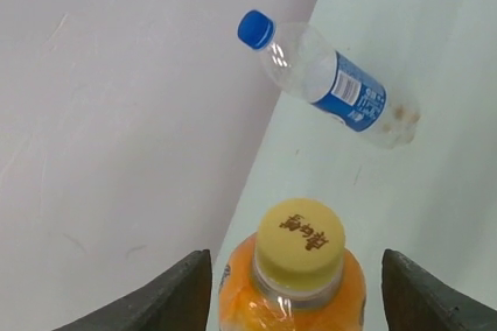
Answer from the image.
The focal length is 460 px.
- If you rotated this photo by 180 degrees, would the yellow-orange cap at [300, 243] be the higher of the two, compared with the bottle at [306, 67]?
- yes
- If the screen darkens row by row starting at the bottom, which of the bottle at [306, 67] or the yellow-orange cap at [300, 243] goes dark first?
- the yellow-orange cap
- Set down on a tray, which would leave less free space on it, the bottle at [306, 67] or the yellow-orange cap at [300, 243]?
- the bottle
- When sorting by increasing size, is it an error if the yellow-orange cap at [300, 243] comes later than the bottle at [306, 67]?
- yes
